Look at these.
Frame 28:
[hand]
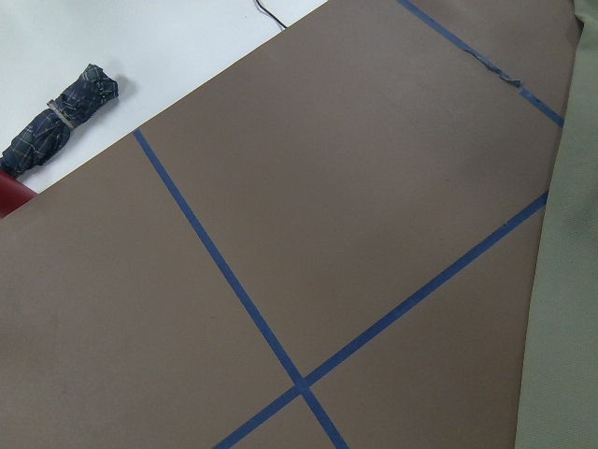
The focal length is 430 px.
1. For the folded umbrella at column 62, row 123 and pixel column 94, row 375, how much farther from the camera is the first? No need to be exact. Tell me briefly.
Estimated 251 millimeters.
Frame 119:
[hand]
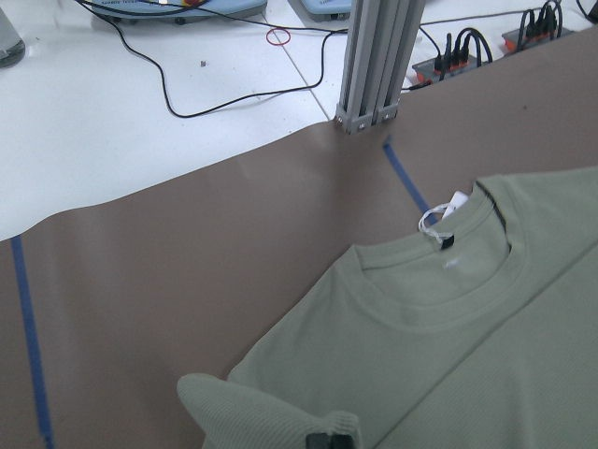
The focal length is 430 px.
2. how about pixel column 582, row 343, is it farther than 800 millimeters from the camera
No
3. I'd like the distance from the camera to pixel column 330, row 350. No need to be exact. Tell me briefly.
Depth: 391 millimeters.
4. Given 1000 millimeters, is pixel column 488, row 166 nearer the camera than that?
Yes
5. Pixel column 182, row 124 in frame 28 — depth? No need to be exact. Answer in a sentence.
It's roughly 580 millimeters from the lens.
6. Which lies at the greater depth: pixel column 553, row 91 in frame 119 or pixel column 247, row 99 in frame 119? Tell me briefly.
Pixel column 247, row 99 in frame 119, by depth.
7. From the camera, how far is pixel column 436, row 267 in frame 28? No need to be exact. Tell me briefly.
Somewhere near 449 millimeters.
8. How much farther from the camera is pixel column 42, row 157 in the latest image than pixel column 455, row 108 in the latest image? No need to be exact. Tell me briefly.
Something like 92 millimeters.
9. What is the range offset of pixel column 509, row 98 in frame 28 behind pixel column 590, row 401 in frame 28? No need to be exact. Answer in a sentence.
My estimate is 131 millimeters.
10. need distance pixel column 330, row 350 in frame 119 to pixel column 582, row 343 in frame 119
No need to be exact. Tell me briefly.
approx 229 millimeters
